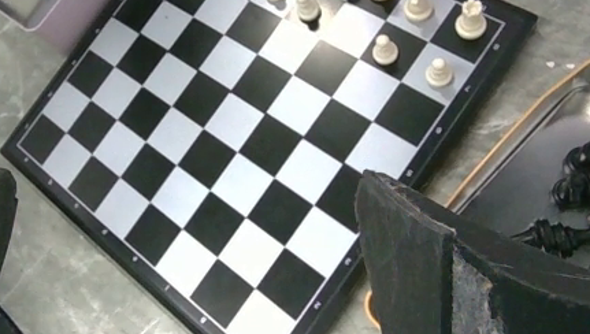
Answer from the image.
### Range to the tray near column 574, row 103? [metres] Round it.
About 0.37 m.

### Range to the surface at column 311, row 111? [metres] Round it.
About 0.40 m.

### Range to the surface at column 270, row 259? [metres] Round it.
About 0.38 m.

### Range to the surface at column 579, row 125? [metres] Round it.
About 0.37 m.

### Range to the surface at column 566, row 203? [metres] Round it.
About 0.36 m.

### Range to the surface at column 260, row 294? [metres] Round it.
About 0.37 m.

